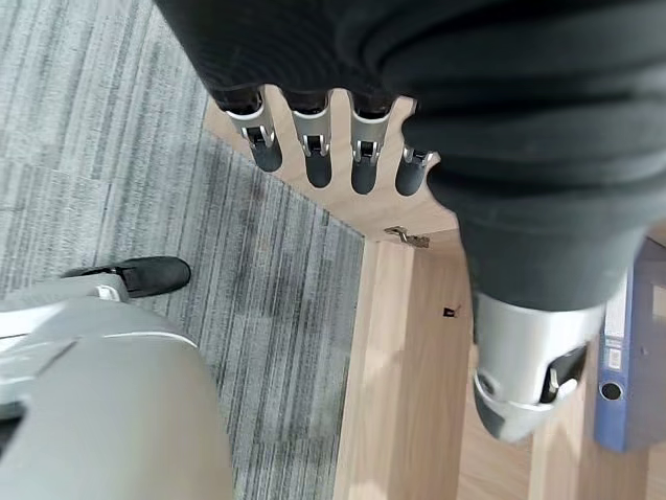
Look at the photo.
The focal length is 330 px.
Operator: What's the camera's distance to pixel [144, 247]?
[A] 12.1 cm
[B] 58.2 cm
[C] 26.6 cm
Robot: B
Operator: What's the camera depth reading for pixel [344, 466]?
[A] 71.3 cm
[B] 34.8 cm
[C] 299.6 cm
[D] 146.1 cm
Robot: A
Operator: Pixel [648, 303] farther than pixel [518, 69] by?
[A] 9.3 cm
[B] 41.1 cm
[C] 19.5 cm
Robot: B
